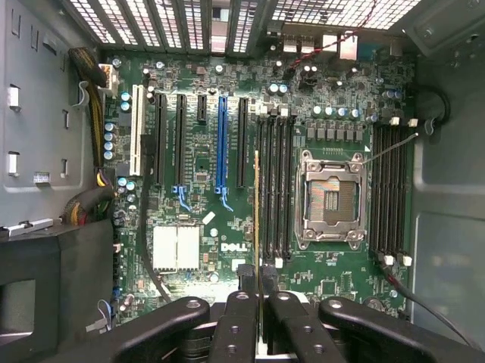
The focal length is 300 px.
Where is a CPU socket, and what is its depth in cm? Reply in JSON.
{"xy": [330, 187], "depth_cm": 31.0}
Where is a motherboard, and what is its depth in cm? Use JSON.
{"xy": [265, 179], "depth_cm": 30.4}
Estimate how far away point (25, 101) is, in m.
0.181
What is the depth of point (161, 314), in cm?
9.3
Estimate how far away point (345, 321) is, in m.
0.094
